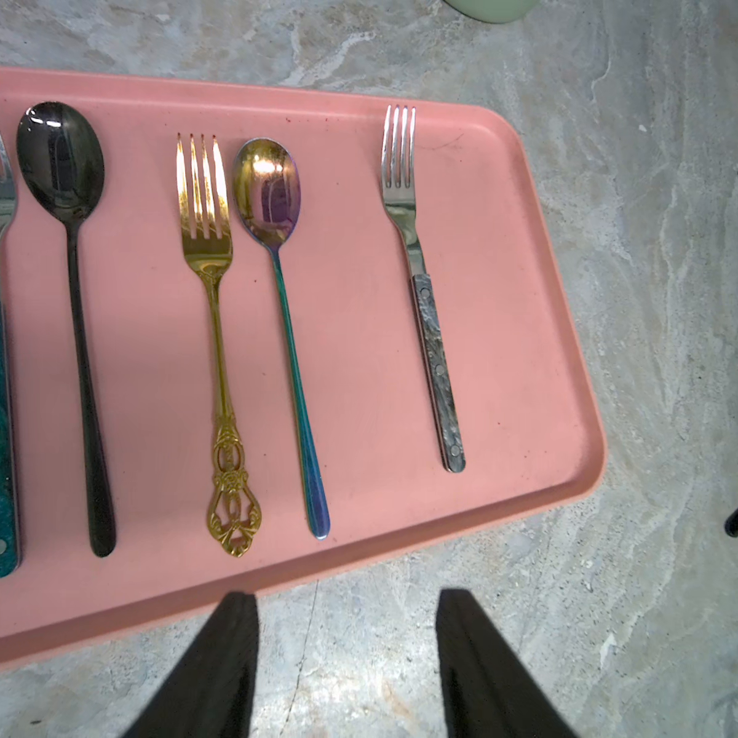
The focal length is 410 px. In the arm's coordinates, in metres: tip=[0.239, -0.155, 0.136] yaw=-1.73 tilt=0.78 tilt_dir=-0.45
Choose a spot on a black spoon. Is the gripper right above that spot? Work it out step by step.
Black spoon: pixel (61, 160)
Spot straight below the gripper: (282, 545)
Error right in the image: about -0.119 m
Error up in the image: about 0.176 m
Image right, in the arm's axes = (cos(yaw), sin(yaw)) = (cos(-1.73), sin(-1.73)) = (-0.159, -0.987)
Image up, in the arm's axes = (-sin(yaw), cos(yaw)) = (0.987, -0.159)
Move = error right * image right + error up * image up = -0.119 * (-0.159, -0.987) + 0.176 * (0.987, -0.159) = (0.193, 0.089) m
New position = tip + move = (0.239, -0.155) + (0.193, 0.089) = (0.432, -0.066) m
Distance to move = sqrt(0.193^2 + 0.089^2) = 0.213 m
Lined up (within 0.02 m)? 0.213 >= 0.02, so no
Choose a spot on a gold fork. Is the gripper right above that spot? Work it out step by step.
Gold fork: pixel (212, 268)
Spot straight below the gripper: (282, 545)
Error right in the image: about -0.044 m
Error up in the image: about 0.138 m
Image right, in the arm's axes = (cos(yaw), sin(yaw)) = (cos(-1.73), sin(-1.73)) = (-0.159, -0.987)
Image up, in the arm's axes = (-sin(yaw), cos(yaw)) = (0.987, -0.159)
Move = error right * image right + error up * image up = -0.044 * (-0.159, -0.987) + 0.138 * (0.987, -0.159) = (0.143, 0.021) m
New position = tip + move = (0.239, -0.155) + (0.143, 0.021) = (0.382, -0.134) m
Distance to move = sqrt(0.143^2 + 0.021^2) = 0.145 m
Lined up (within 0.02 m)? 0.145 >= 0.02, so no
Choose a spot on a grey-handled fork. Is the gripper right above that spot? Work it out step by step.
Grey-handled fork: pixel (429, 333)
Spot straight below the gripper: (282, 545)
Error right in the image: about 0.086 m
Error up in the image: about 0.114 m
Image right, in the arm's axes = (cos(yaw), sin(yaw)) = (cos(-1.73), sin(-1.73)) = (-0.159, -0.987)
Image up, in the arm's axes = (-sin(yaw), cos(yaw)) = (0.987, -0.159)
Move = error right * image right + error up * image up = 0.086 * (-0.159, -0.987) + 0.114 * (0.987, -0.159) = (0.099, -0.103) m
New position = tip + move = (0.239, -0.155) + (0.099, -0.103) = (0.338, -0.258) m
Distance to move = sqrt(0.099^2 + (-0.103)^2) = 0.143 m
Lined up (within 0.02 m)? 0.143 >= 0.02, so no
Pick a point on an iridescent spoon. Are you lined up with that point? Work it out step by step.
Iridescent spoon: pixel (269, 191)
Spot straight below the gripper: (282, 545)
Error right in the image: about -0.016 m
Error up in the image: about 0.177 m
Image right, in the arm's axes = (cos(yaw), sin(yaw)) = (cos(-1.73), sin(-1.73)) = (-0.159, -0.987)
Image up, in the arm's axes = (-sin(yaw), cos(yaw)) = (0.987, -0.159)
Move = error right * image right + error up * image up = -0.016 * (-0.159, -0.987) + 0.177 * (0.987, -0.159) = (0.177, -0.012) m
New position = tip + move = (0.239, -0.155) + (0.177, -0.012) = (0.416, -0.167) m
Distance to move = sqrt(0.177^2 + (-0.012)^2) = 0.177 m
Lined up (within 0.02 m)? 0.177 >= 0.02, so no
